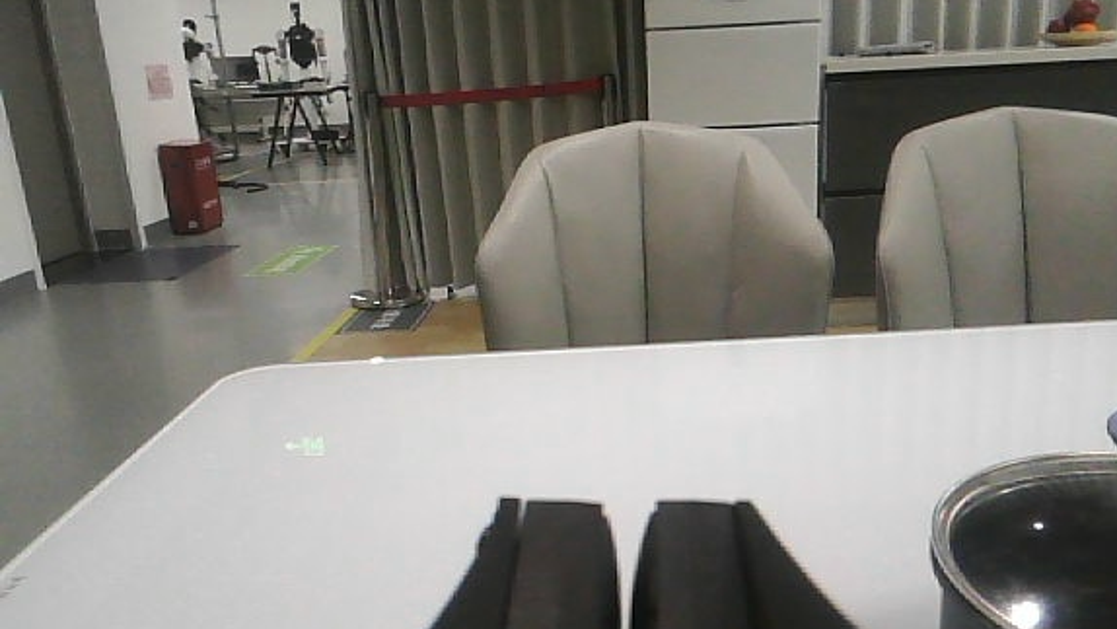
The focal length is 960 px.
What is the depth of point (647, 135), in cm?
128.9
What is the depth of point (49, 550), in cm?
55.5
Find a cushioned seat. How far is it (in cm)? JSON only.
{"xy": [637, 230], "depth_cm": 127.8}
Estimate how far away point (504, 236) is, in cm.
117.6
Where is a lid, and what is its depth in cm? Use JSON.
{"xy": [1053, 542], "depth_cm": 35.7}
